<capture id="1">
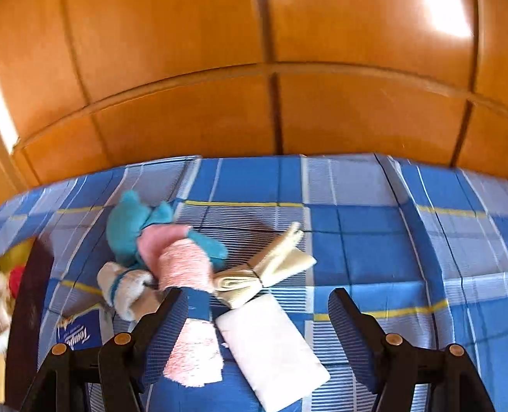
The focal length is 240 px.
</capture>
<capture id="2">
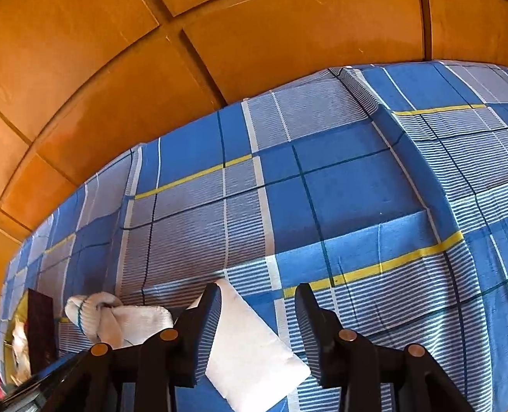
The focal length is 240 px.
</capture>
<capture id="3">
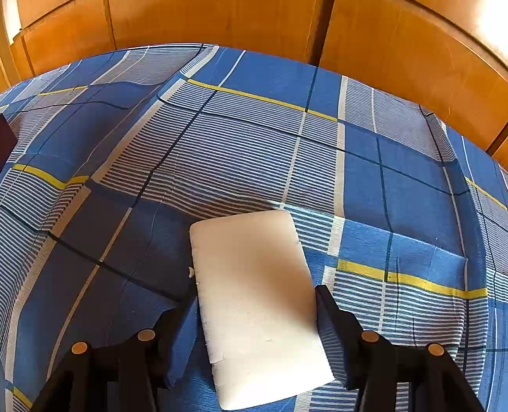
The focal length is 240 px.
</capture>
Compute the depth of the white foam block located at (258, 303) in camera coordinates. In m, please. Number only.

0.101

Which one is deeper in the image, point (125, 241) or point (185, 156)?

point (185, 156)

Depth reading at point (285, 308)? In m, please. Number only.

0.101

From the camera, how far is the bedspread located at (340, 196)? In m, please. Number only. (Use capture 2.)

0.194

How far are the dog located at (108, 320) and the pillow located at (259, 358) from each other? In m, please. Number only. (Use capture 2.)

0.131

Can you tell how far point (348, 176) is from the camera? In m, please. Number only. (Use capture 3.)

0.180

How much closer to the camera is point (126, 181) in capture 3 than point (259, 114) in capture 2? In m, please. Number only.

0.133

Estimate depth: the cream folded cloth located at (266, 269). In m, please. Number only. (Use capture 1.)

0.208

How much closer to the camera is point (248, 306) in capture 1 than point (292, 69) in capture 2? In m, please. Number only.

0.126

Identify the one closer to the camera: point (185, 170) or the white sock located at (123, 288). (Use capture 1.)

white sock located at (123, 288)

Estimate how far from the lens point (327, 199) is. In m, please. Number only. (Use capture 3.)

0.163

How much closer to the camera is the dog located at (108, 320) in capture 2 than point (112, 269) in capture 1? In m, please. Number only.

0.033

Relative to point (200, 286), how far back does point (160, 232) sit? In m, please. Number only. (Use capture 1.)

0.049

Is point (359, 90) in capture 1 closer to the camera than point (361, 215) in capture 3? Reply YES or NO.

NO.

